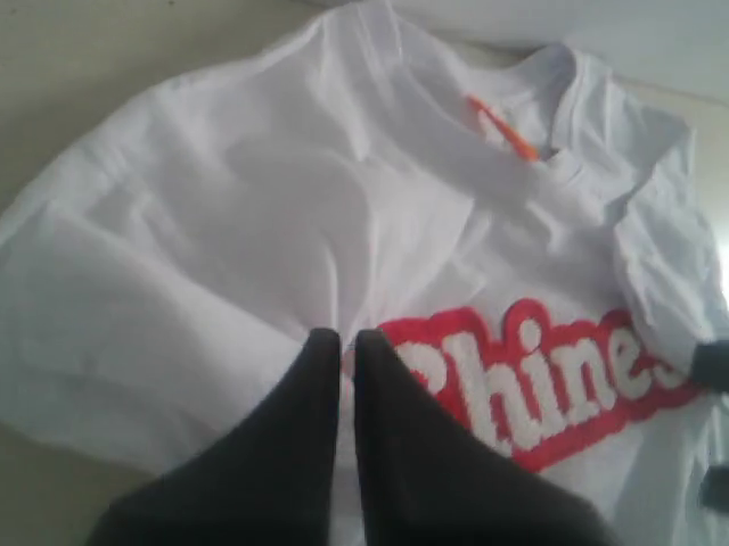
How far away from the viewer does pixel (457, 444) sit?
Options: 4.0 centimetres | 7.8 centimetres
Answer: 7.8 centimetres
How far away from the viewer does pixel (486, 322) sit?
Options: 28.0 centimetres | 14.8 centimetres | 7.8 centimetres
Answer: 28.0 centimetres
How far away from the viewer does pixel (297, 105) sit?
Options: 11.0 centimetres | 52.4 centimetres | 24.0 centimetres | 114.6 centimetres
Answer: 24.0 centimetres
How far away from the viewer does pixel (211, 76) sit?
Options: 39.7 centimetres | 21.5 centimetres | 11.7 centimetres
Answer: 21.5 centimetres
